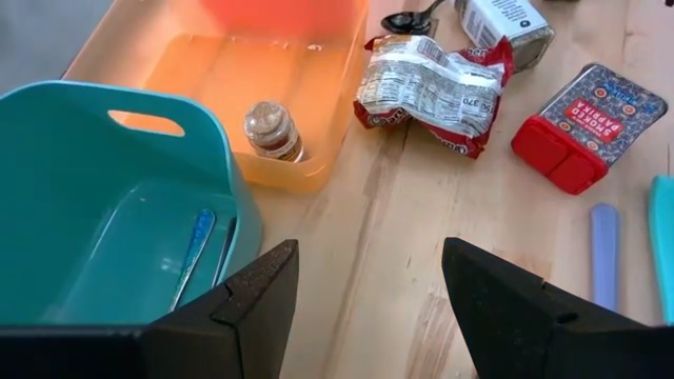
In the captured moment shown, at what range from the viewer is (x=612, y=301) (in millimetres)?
237

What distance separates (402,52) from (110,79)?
30.7 centimetres

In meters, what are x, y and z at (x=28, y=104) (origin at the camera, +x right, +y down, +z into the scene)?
(-0.222, -0.063, 0.241)

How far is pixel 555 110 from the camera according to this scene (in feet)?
0.841

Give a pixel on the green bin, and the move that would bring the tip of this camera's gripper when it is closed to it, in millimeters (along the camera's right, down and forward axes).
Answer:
(96,212), offset (-234, -1, 201)

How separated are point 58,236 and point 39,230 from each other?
0.047 feet

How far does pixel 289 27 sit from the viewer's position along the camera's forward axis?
0.361 meters

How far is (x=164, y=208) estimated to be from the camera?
0.312 meters

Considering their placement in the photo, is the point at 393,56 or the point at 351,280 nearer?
the point at 351,280

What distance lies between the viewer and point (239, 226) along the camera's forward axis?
0.216 m

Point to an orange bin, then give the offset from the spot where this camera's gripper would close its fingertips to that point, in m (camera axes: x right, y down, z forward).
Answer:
[254,74], offset (-0.102, -0.147, 0.257)

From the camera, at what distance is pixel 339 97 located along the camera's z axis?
0.280m

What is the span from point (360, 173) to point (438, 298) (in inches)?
4.81

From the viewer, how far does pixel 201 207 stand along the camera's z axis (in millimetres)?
307

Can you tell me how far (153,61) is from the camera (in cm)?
39.2

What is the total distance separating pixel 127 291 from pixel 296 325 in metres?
0.149

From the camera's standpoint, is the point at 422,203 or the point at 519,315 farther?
the point at 422,203

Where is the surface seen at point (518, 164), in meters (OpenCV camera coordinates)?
(0.153, -0.024, 0.290)

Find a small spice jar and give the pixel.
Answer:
[272, 130]

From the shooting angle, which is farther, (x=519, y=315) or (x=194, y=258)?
(x=194, y=258)
